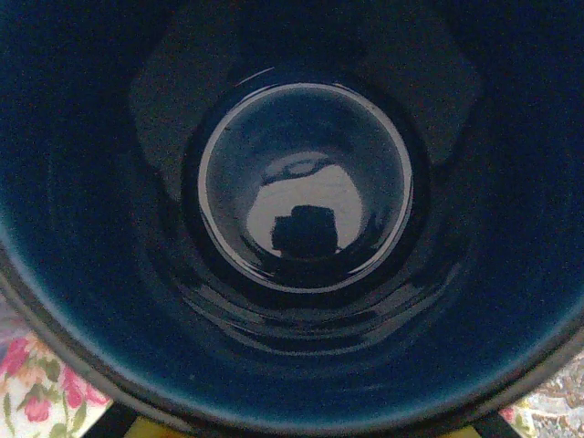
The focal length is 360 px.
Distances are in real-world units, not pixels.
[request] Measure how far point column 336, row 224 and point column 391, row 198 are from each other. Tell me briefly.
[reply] Roughly 2.0 centimeters in a straight line.
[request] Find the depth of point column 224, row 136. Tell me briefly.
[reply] 12.6 centimeters, roughly.
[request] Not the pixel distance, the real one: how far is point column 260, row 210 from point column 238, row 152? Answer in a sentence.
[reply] The distance is about 2.2 centimeters.
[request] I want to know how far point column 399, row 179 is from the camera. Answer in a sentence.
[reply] It's 11.9 centimeters away.
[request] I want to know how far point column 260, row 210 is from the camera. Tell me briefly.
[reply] Around 12.7 centimeters.
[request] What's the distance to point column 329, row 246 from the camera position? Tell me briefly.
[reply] Close to 12.4 centimeters.
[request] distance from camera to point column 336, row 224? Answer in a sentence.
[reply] The camera is 12.5 centimeters from point column 336, row 224.
